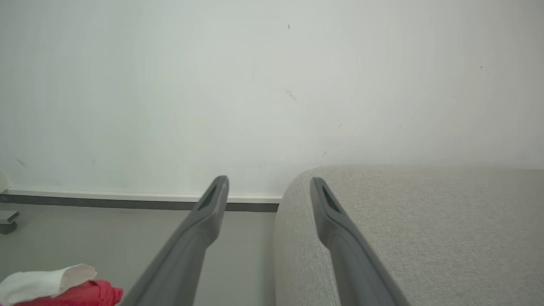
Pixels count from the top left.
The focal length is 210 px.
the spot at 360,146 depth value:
67 centimeters
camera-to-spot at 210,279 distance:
56 centimeters
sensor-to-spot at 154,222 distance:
72 centimeters
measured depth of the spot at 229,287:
54 centimeters
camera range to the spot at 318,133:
65 centimeters
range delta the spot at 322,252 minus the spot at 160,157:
-40 centimeters
